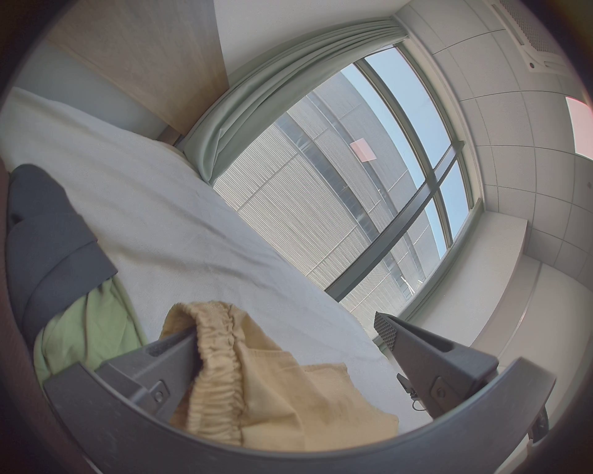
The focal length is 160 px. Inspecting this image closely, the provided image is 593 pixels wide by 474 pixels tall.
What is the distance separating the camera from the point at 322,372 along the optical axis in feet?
0.848

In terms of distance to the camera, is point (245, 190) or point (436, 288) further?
point (436, 288)

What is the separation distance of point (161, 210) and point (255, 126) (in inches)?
29.21

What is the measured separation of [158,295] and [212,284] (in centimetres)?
10.9

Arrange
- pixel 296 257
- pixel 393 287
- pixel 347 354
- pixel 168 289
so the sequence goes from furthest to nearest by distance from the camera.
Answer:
pixel 393 287
pixel 296 257
pixel 347 354
pixel 168 289

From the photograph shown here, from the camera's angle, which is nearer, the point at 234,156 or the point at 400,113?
the point at 234,156

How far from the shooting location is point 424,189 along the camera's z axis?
4.323 feet

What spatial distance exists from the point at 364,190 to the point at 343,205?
0.239 m

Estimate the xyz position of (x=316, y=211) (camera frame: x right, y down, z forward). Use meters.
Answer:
(0.147, -0.195, 1.162)

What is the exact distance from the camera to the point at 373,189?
1.236 metres

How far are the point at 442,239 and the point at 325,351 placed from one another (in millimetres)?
2214

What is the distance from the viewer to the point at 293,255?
123.0 cm

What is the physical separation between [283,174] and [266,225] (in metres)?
0.368

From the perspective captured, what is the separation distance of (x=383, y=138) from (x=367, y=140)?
187 millimetres

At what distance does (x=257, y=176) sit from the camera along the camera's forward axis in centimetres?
99.3

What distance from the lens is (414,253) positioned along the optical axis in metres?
1.473

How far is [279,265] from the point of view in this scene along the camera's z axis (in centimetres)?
74.0

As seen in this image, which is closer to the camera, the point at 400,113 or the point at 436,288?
the point at 400,113

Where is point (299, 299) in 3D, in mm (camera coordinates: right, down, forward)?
(12, 228, 570)

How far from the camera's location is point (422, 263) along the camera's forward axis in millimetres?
1552

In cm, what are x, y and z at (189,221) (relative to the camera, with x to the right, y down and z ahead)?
(-24.8, -3.9, 32.9)

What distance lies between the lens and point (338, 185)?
1149mm

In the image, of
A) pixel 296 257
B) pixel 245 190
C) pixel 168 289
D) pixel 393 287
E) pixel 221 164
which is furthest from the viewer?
pixel 393 287
